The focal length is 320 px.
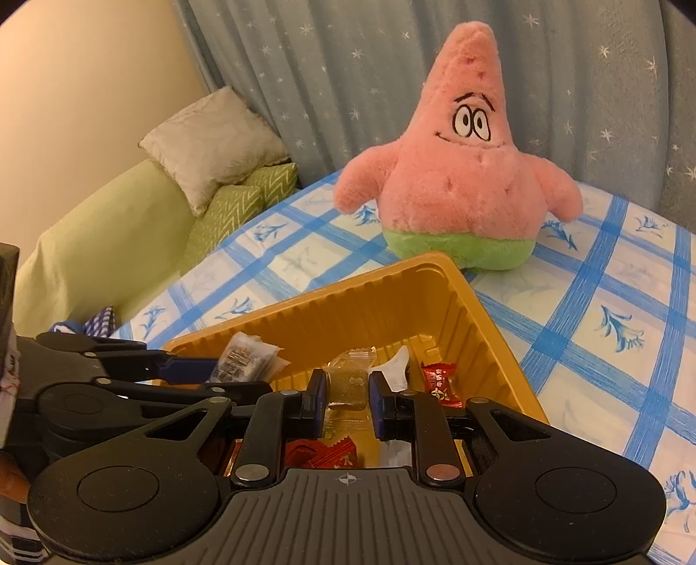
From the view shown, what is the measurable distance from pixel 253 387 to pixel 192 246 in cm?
99.3

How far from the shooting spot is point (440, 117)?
0.802 ft

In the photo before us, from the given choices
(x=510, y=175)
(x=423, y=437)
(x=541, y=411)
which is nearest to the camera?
(x=423, y=437)

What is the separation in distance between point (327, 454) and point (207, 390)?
100 millimetres

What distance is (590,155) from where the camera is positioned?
359 millimetres

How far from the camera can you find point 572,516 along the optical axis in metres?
0.037

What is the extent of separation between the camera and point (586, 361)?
8.47 inches

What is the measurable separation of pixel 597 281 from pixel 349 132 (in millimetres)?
749

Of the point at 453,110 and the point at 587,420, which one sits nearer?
the point at 587,420

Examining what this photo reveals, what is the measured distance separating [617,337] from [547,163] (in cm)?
17.5

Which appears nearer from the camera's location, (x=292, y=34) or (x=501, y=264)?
(x=501, y=264)

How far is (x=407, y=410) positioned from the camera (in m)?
0.095

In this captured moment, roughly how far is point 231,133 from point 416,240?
1024 mm

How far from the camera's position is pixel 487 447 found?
0.068 m

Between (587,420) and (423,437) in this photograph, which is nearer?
(423,437)

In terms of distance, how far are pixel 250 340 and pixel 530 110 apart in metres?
0.621

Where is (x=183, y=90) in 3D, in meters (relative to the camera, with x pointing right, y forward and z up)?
(-0.736, 1.100, 0.948)

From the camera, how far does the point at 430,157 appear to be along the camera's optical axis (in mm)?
245

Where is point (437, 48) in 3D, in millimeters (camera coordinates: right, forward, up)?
(170, 461, 478)

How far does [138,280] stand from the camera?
1.066m

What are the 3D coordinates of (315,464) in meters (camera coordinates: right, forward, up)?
(-0.022, 0.203, -0.112)

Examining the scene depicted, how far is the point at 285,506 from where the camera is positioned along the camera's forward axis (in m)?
0.048

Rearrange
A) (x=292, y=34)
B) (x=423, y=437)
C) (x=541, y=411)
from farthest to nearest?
(x=292, y=34)
(x=541, y=411)
(x=423, y=437)
